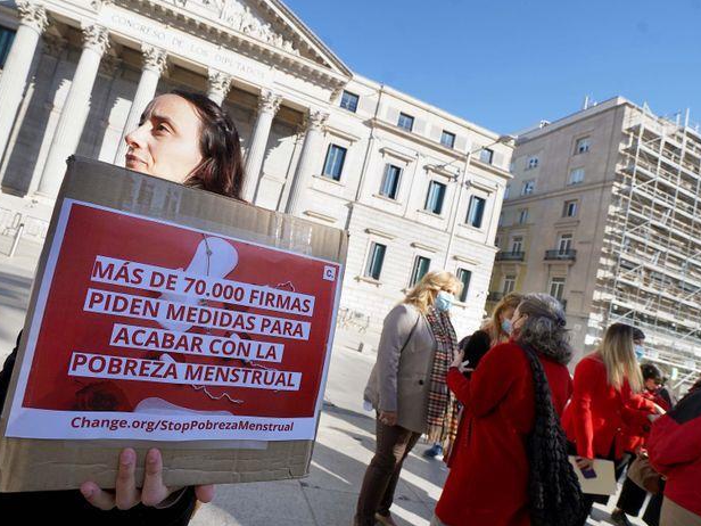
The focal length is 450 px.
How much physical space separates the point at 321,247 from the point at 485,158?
3280cm

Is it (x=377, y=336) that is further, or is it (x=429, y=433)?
(x=377, y=336)

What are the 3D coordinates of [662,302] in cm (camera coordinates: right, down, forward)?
(2255, 288, 3561)

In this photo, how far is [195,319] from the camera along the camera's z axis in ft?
3.31

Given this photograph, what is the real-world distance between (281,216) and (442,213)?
29854 millimetres

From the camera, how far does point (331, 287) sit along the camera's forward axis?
123 cm

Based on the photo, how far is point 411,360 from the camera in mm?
3315

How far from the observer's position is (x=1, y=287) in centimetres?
745

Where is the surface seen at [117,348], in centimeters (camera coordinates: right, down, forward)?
(-49, 18, 91)

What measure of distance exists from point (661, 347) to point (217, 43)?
3566 cm

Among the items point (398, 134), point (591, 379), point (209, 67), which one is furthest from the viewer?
point (398, 134)

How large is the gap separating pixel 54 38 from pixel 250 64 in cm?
1024

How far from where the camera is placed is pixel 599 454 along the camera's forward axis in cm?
413

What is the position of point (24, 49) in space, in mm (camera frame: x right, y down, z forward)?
(-14626, -9564, 18682)

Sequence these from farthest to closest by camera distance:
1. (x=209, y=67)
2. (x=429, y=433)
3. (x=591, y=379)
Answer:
(x=209, y=67) → (x=591, y=379) → (x=429, y=433)

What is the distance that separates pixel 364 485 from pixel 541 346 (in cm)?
147

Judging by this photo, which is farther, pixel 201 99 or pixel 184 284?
pixel 201 99

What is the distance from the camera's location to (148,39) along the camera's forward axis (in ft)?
68.0

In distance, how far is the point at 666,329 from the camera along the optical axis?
1395 inches

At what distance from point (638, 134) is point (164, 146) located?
3937 cm

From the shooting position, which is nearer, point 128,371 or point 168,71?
point 128,371

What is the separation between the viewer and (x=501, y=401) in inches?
99.1

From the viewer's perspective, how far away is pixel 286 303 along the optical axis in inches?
44.4
